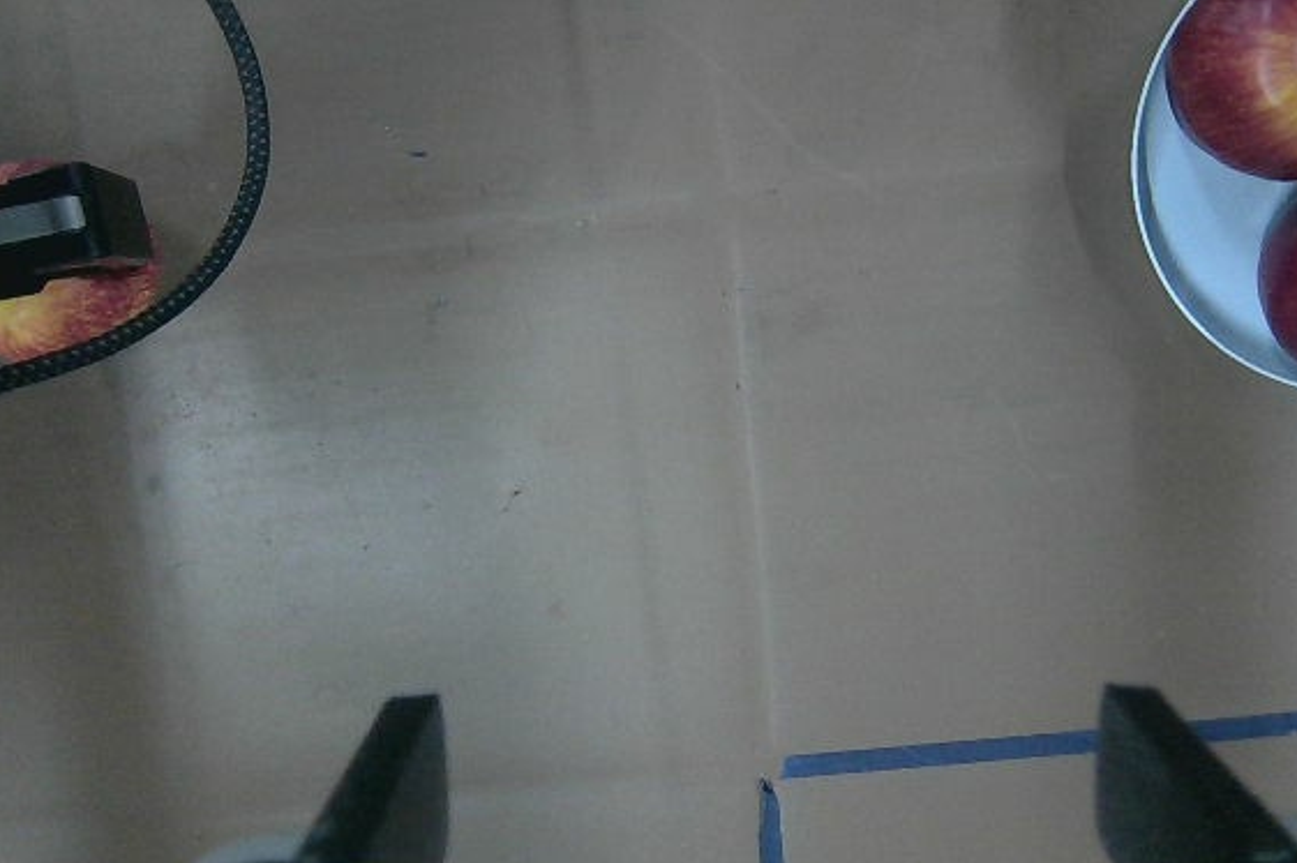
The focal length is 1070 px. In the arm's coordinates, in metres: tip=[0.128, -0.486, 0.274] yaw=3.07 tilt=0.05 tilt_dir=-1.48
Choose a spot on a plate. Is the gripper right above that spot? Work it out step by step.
Plate: pixel (1205, 213)
Spot straight below the gripper: (727, 439)
Gap right in the picture ≈ 0.185 m
Gap up in the picture ≈ 0.085 m
Picture right, in the arm's axes = (cos(yaw), sin(yaw)) = (cos(3.07), sin(3.07)) = (-0.997, 0.072)
Picture up, in the arm's axes = (-sin(yaw), cos(yaw)) = (-0.072, -0.997)
Move = gap right × picture right + gap up × picture up = 0.185 × (-0.997, 0.072) + 0.085 × (-0.072, -0.997) = (-0.191, -0.071) m
Goal = tip + move = (0.128, -0.486) + (-0.191, -0.071) = (-0.063, -0.557) m
Length of the move = √((-0.191)² + (-0.071)²) = 0.204 m
Lined up (within 0.02 m)? 0.204 ≥ 0.02, so no
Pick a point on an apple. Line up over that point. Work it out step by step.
Apple: pixel (1293, 58)
Spot straight below the gripper: (727, 439)
Gap right in the picture ≈ 0.183 m
Gap up in the picture ≈ 0.131 m
Picture right, in the arm's axes = (cos(yaw), sin(yaw)) = (cos(3.07), sin(3.07)) = (-0.997, 0.072)
Picture up, in the arm's axes = (-sin(yaw), cos(yaw)) = (-0.072, -0.997)
Move = gap right × picture right + gap up × picture up = 0.183 × (-0.997, 0.072) + 0.131 × (-0.072, -0.997) = (-0.192, -0.117) m
Goal = tip + move = (0.128, -0.486) + (-0.192, -0.117) = (-0.064, -0.603) m
Length of the move = √((-0.192)² + (-0.117)²) = 0.225 m
Lined up before the move (within 0.02 m)? 0.225 ≥ 0.02, so no
